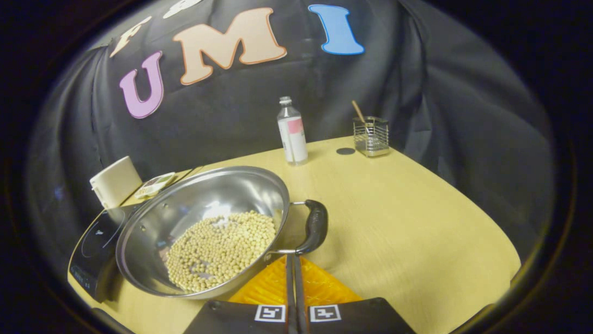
Quick one: depth of the surface at (238,56)?
A) 448 millimetres
B) 227 millimetres
A

How far do you reckon the surface at (189,170) is from the surface at (297,227)?
A) 564 millimetres
B) 270 millimetres
C) 129 millimetres
A

Need to know the nearer one: the surface at (338,194) or the surface at (297,227).
A) the surface at (297,227)
B) the surface at (338,194)
A

Could you check which is nearer to the camera, the surface at (228,213) or the surface at (262,293)?
A) the surface at (262,293)
B) the surface at (228,213)
A

